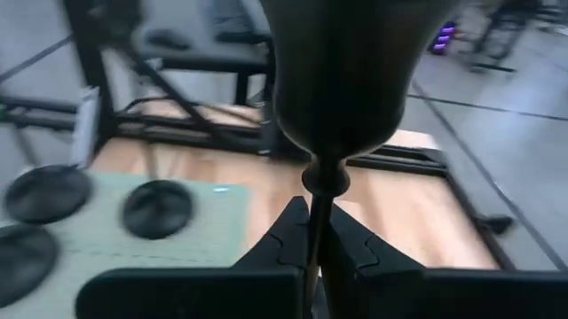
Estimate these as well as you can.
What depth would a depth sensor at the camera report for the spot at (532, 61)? 4.93m
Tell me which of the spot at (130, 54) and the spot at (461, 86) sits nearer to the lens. the spot at (130, 54)
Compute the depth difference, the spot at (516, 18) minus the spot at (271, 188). 3.48m
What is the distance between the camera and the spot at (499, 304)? 0.04m
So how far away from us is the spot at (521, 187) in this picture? 2.21m
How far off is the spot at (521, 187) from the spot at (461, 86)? 1.84m
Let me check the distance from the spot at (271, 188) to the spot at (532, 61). 6.39m
